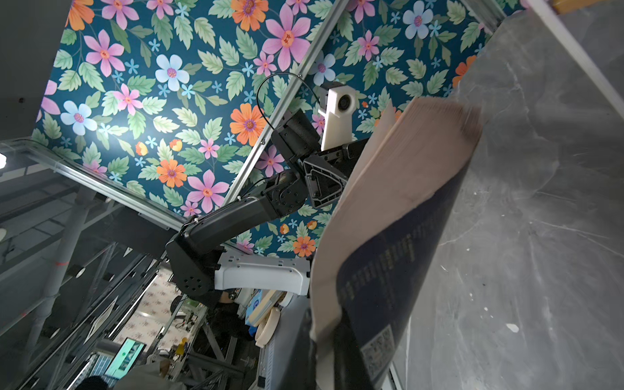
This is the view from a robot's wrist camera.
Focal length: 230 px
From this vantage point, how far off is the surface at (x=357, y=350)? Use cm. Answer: 7.0
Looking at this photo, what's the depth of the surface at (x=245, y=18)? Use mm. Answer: 628
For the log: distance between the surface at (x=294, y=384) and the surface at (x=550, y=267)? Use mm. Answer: 370
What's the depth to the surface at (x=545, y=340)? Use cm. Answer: 24.7
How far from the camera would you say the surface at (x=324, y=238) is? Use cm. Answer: 9.0
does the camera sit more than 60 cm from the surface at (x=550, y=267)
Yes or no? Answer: no
